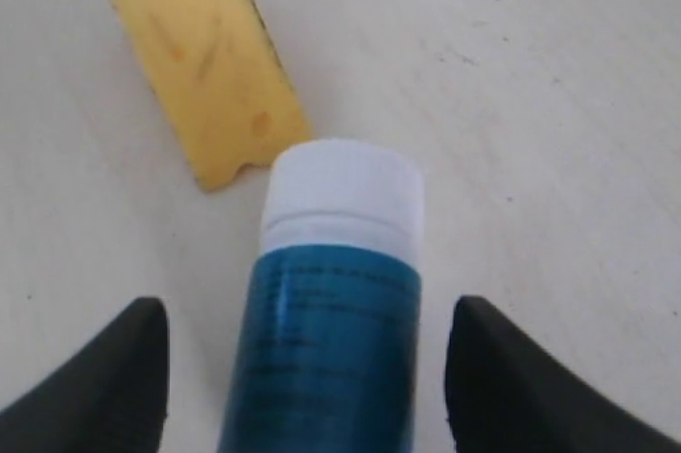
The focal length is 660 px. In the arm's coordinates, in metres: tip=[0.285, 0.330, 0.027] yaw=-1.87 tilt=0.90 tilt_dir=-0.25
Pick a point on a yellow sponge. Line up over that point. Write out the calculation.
Yellow sponge: pixel (194, 35)
Spot straight below the gripper: (310, 342)
Gap right in the image: about -0.031 m
Gap up in the image: about 0.083 m
Image right, in the arm's axes = (cos(yaw), sin(yaw)) = (cos(-1.87), sin(-1.87)) = (-0.295, -0.956)
Image up, in the arm's axes = (-sin(yaw), cos(yaw)) = (0.956, -0.295)
Move = gap right * image right + gap up * image up = -0.031 * (-0.295, -0.956) + 0.083 * (0.956, -0.295) = (0.088, 0.005) m
Goal = tip + move = (0.285, 0.330) + (0.088, 0.005) = (0.373, 0.335) m
Length of the move = sqrt(0.088^2 + 0.005^2) = 0.088 m
Lined up before the move (within 0.02 m)? 0.088 >= 0.02, so no
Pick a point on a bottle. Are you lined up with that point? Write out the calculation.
Bottle: pixel (329, 329)
Spot straight below the gripper: (310, 342)
Gap right in the image: about 0.003 m
Gap up in the image: about -0.001 m
Image right, in the arm's axes = (cos(yaw), sin(yaw)) = (cos(-1.87), sin(-1.87)) = (-0.295, -0.956)
Image up, in the arm's axes = (-sin(yaw), cos(yaw)) = (0.956, -0.295)
Move = gap right * image right + gap up * image up = 0.003 * (-0.295, -0.956) + (-0.001) * (0.956, -0.295) = (-0.002, -0.003) m
Goal = tip + move = (0.285, 0.330) + (-0.002, -0.003) = (0.283, 0.327) m
Length of the move = sqrt((-0.002)^2 + (-0.003)^2) = 0.004 m
Lined up (within 0.02 m)? 0.004 < 0.02, so yes
